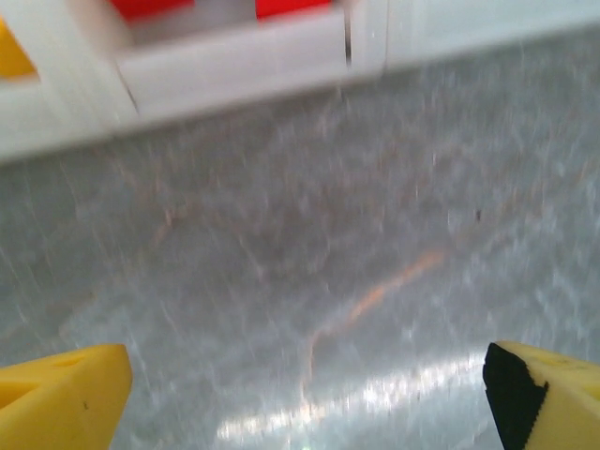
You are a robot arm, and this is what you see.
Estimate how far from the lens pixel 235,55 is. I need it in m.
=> roughly 0.144 m
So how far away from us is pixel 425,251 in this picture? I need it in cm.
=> roughly 18.2 cm
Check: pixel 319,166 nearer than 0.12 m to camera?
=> no
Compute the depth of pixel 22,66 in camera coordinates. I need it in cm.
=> roughly 15.6 cm
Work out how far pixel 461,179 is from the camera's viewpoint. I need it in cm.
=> roughly 18.3 cm
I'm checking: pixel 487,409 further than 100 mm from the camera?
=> yes
